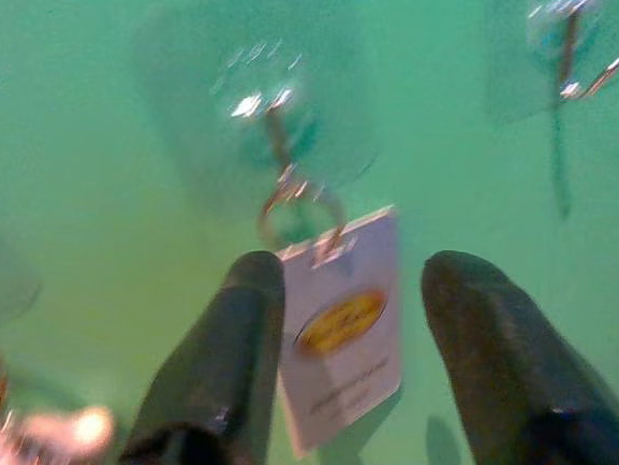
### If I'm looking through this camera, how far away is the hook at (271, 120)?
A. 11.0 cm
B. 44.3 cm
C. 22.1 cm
A. 11.0 cm

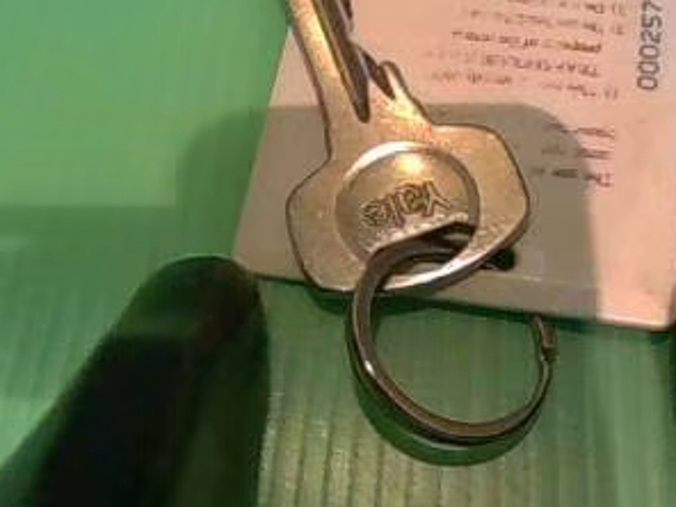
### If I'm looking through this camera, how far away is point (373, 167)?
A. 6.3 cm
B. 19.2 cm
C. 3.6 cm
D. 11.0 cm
D. 11.0 cm

